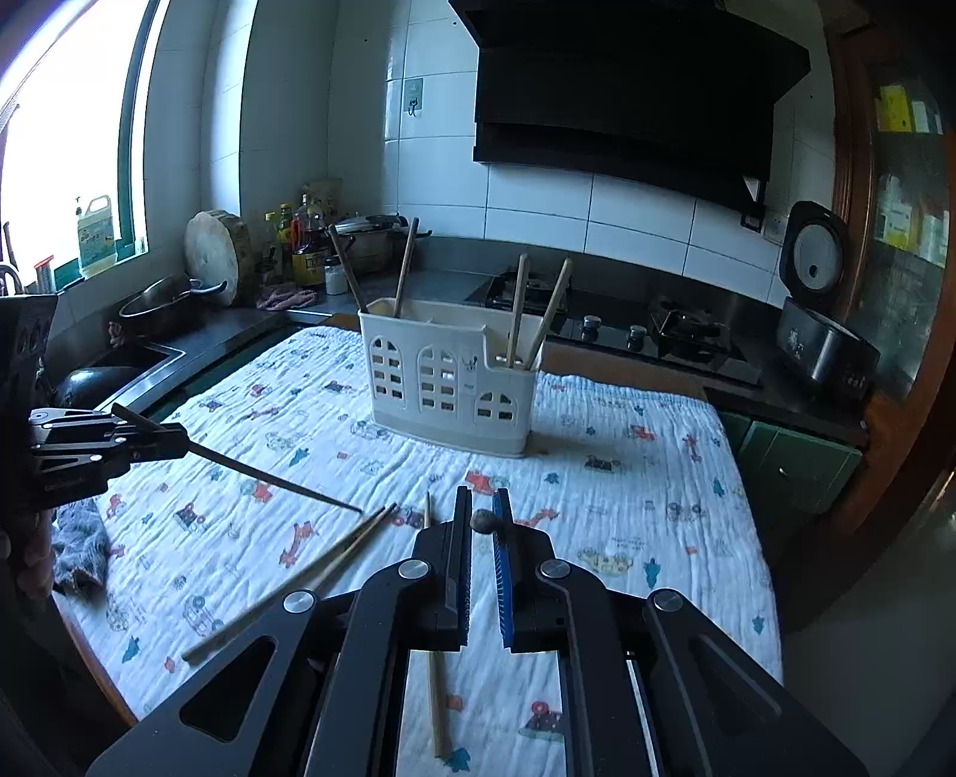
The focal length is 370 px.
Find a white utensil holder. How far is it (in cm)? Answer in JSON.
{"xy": [443, 384], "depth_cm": 37.6}
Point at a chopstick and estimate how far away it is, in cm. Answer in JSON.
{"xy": [549, 311], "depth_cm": 27.9}
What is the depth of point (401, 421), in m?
0.42
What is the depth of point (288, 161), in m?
0.94
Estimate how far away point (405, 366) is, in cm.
37.8
